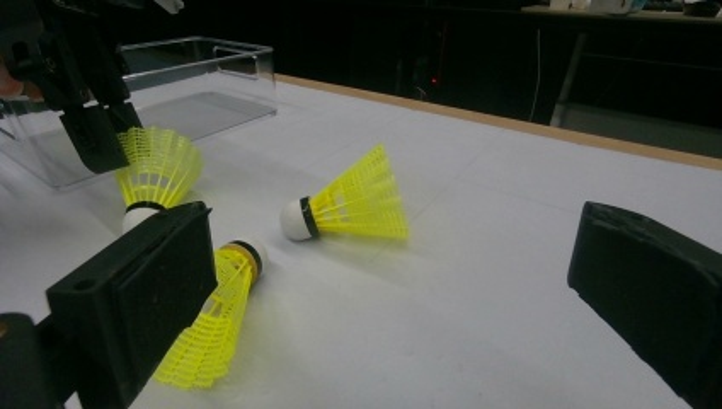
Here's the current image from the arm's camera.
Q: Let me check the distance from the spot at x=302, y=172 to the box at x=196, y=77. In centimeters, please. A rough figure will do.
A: approx. 15 cm
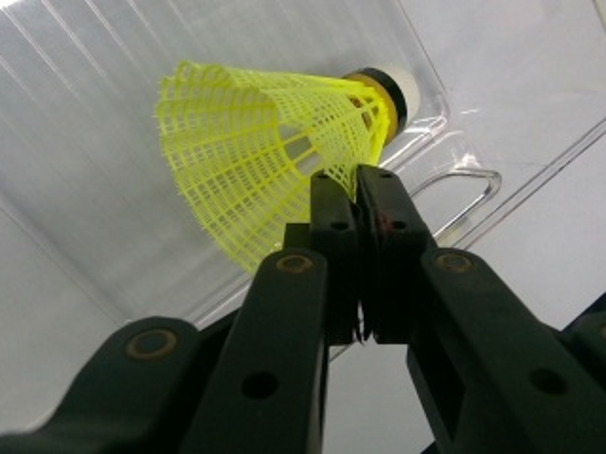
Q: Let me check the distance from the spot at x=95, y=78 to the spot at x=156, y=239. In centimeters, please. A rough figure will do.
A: approx. 6 cm
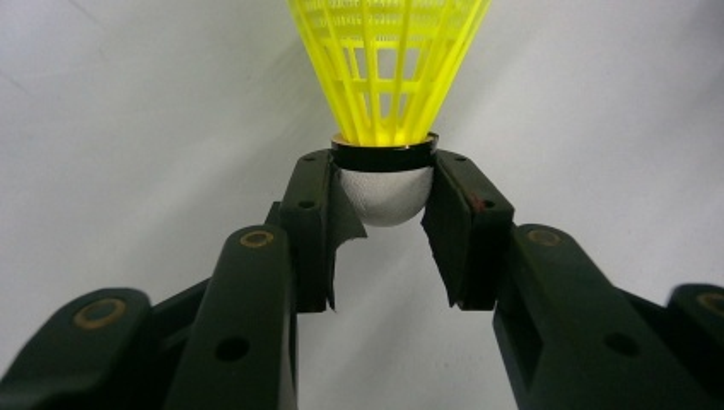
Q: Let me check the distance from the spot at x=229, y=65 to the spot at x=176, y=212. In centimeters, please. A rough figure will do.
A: approx. 5 cm
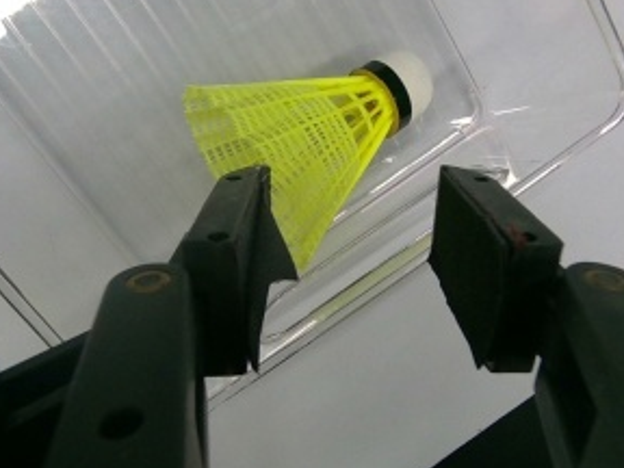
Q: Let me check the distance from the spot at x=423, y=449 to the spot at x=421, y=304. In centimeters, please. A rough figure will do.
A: approx. 7 cm
